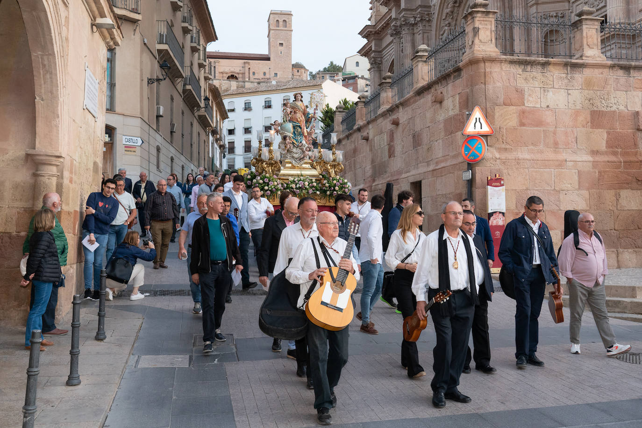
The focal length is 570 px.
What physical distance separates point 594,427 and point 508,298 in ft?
19.9

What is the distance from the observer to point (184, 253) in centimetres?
815

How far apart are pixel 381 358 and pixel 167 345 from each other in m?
2.57

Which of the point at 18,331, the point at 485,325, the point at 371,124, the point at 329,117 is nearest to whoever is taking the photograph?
the point at 485,325

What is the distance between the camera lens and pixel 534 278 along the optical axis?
6.46m

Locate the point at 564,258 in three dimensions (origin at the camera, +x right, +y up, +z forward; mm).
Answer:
(3026, -549, 7055)

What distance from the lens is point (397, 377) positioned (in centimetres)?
585

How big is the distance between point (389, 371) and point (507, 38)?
10917mm

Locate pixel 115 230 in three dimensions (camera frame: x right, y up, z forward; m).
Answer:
(-3.64, -0.29, 10.04)

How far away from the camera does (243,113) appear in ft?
252

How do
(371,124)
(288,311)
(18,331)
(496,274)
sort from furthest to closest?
(371,124), (496,274), (18,331), (288,311)

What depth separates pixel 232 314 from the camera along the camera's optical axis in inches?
345

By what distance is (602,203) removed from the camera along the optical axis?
42.3ft

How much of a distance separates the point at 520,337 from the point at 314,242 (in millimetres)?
2876

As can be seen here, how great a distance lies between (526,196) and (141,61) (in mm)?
16576

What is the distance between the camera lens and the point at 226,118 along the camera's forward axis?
236 feet

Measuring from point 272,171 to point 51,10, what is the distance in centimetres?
777

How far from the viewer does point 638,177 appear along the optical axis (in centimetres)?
1307

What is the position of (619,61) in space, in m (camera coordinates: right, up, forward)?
(7.03, 3.59, 13.36)

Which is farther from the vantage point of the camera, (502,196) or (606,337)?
(502,196)

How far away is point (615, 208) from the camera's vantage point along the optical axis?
509 inches

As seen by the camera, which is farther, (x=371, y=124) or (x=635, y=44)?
(x=371, y=124)

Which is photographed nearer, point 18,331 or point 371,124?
point 18,331
